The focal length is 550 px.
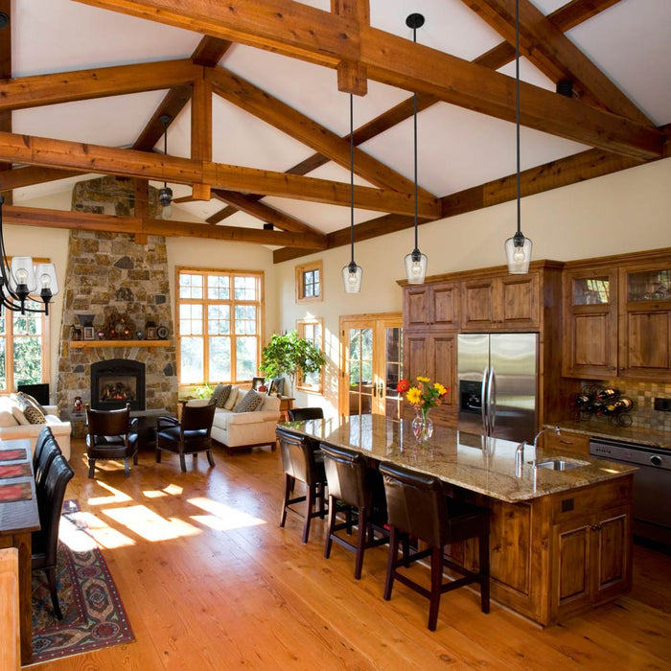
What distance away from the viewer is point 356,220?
8586mm

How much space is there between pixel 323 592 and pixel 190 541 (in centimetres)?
144

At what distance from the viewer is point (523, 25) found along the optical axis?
383 centimetres

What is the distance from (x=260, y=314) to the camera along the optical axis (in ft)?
36.6

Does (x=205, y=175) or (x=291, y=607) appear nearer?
(x=291, y=607)

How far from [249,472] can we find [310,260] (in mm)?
4564

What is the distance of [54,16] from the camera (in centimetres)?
409

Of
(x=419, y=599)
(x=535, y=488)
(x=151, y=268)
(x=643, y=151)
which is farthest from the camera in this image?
(x=151, y=268)

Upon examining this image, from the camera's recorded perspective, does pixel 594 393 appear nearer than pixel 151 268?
Yes

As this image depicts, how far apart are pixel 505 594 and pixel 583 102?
3587mm

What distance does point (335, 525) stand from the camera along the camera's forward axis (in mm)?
4348

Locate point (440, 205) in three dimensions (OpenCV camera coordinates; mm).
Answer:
(1334, -1650, 6941)

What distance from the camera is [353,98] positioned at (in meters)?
5.41

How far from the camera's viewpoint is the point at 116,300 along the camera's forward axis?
31.2 ft

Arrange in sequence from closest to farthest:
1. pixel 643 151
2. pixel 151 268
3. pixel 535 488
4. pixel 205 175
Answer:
1. pixel 535 488
2. pixel 643 151
3. pixel 205 175
4. pixel 151 268

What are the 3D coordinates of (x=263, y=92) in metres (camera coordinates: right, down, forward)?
(-0.80, -2.68, 6.02)

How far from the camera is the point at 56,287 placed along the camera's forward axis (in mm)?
4086

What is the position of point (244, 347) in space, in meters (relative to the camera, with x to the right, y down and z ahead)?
(-1.83, 0.24, 11.02)

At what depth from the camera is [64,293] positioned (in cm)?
916

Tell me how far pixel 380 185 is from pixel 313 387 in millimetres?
4354

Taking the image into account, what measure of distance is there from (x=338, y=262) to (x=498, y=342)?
438 cm

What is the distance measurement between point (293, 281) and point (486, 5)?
719 cm

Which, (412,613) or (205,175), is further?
(205,175)
